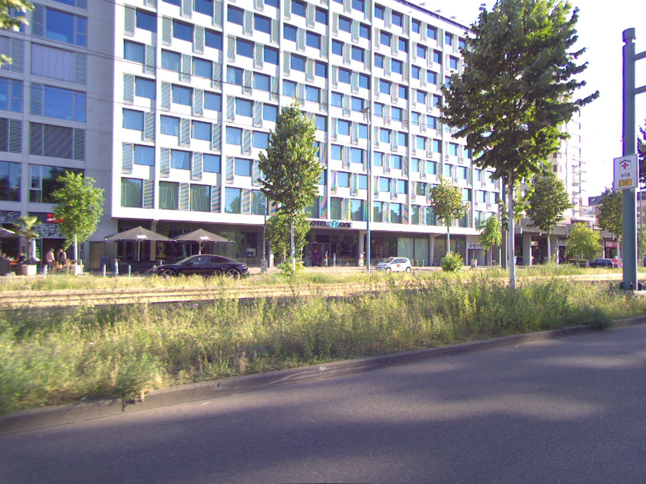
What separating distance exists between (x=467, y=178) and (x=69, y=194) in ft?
153

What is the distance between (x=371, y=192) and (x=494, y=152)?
37562mm

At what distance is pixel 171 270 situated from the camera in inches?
713

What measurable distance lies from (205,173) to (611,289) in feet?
109

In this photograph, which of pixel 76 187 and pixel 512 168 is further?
pixel 76 187

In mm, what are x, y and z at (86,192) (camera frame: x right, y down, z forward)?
(-15360, -3064, 26057)

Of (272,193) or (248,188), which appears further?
(248,188)

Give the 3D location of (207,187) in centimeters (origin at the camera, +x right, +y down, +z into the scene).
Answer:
(-1076, -484, 3718)

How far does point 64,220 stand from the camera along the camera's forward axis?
86.6 feet

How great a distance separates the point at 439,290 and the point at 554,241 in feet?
195

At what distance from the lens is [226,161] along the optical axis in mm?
37861

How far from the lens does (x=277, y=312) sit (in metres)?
7.54

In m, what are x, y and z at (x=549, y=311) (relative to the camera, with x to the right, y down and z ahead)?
(4.22, 1.26, 7.34)

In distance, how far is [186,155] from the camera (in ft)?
119

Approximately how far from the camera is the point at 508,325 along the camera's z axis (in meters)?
6.74

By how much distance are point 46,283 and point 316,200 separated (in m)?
31.5

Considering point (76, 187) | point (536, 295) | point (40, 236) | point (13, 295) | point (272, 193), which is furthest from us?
point (40, 236)

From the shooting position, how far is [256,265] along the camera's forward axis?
3803 centimetres

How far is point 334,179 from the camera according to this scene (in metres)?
43.8

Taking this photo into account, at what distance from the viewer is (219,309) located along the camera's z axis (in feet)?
25.0

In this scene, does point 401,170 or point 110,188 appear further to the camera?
point 401,170

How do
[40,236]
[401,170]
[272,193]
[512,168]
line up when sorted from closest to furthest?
[512,168] → [272,193] → [40,236] → [401,170]

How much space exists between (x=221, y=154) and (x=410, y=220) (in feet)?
79.8
